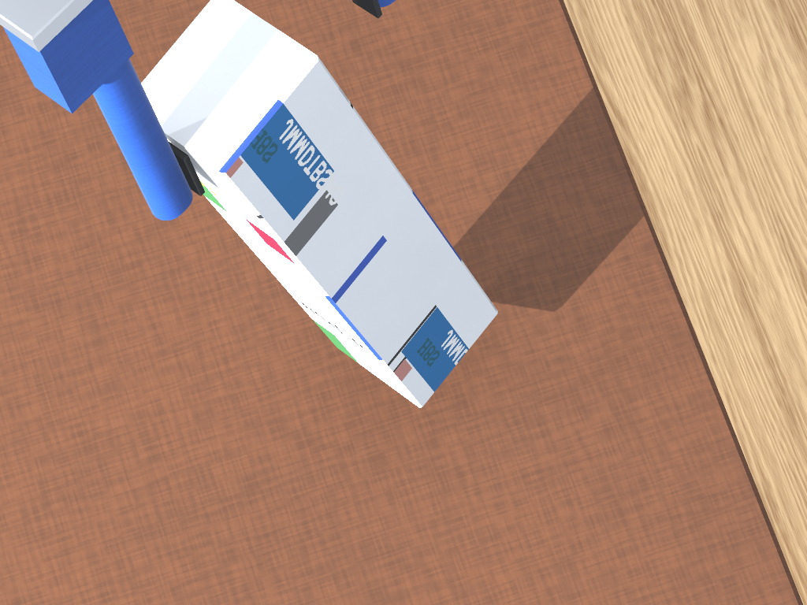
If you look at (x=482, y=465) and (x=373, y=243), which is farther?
(x=482, y=465)

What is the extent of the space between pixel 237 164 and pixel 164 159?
0.020 m

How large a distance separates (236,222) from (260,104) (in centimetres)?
7.5

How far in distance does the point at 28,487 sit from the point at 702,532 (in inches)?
8.93

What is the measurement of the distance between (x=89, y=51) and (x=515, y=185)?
0.294m

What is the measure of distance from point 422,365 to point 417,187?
3.69 inches

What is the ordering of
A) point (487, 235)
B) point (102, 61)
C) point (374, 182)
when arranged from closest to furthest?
point (102, 61)
point (374, 182)
point (487, 235)

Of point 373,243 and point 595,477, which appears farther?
point 595,477

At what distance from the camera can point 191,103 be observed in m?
0.739

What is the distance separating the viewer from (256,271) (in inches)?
36.81

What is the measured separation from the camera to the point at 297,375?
0.922m

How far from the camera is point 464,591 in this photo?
0.897 meters

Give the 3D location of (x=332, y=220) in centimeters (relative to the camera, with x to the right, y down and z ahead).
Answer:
(-2.1, -2.4, 78.4)

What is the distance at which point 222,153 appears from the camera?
730 millimetres

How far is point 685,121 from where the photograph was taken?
1954 millimetres

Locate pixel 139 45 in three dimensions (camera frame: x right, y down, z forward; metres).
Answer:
(-0.094, -0.092, 0.964)

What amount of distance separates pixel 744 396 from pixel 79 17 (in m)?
1.266

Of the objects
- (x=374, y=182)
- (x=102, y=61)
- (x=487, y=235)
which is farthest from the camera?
(x=487, y=235)

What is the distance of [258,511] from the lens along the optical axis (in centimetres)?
90.6

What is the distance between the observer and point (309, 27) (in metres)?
0.966

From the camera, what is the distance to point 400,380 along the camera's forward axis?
86.8cm

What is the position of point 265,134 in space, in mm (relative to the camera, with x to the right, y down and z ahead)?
(-38, -46, 733)
